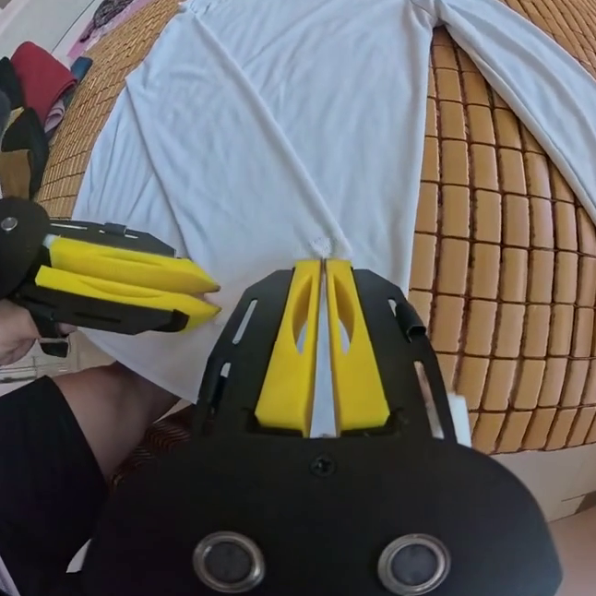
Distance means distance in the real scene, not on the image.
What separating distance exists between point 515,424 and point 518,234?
13.0 cm

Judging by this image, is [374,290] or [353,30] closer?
[374,290]

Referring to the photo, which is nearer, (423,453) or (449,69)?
(423,453)

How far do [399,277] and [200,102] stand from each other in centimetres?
26.1

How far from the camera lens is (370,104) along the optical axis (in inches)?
6.11

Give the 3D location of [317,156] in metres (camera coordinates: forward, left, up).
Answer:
(0.170, -0.013, 0.103)

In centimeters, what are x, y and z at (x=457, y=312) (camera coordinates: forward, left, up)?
(14.2, -9.8, -1.1)

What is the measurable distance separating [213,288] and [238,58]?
0.817ft

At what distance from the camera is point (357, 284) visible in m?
0.099

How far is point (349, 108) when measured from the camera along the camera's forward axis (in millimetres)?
161

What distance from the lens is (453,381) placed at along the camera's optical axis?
144 millimetres

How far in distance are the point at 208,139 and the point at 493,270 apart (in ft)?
0.847

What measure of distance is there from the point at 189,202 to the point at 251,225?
0.236ft

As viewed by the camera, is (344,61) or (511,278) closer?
(511,278)

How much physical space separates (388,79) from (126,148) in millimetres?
308

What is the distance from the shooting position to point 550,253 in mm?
118

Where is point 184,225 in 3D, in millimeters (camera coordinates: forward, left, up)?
(212, 102, 61)

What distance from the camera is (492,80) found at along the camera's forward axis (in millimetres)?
119

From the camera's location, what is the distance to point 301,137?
0.574ft

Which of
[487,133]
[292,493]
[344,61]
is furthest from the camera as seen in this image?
[344,61]

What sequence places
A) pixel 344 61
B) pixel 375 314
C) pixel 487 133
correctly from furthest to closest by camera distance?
pixel 344 61 → pixel 487 133 → pixel 375 314

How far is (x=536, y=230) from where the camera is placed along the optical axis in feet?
0.396

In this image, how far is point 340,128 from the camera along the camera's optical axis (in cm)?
16.4
